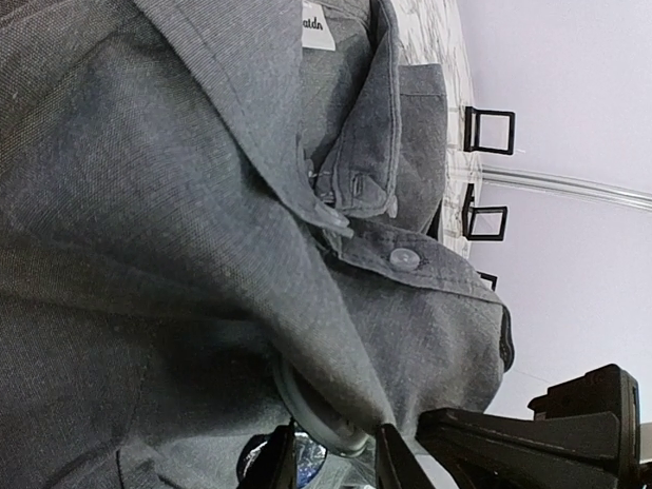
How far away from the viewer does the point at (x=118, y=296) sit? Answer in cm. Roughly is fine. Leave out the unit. 7
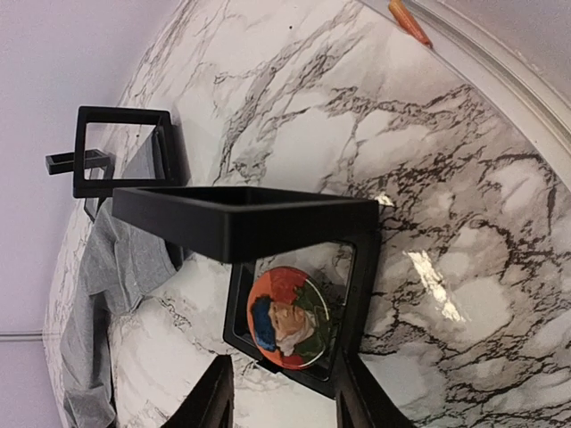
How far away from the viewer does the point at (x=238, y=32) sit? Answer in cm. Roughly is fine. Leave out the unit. 18
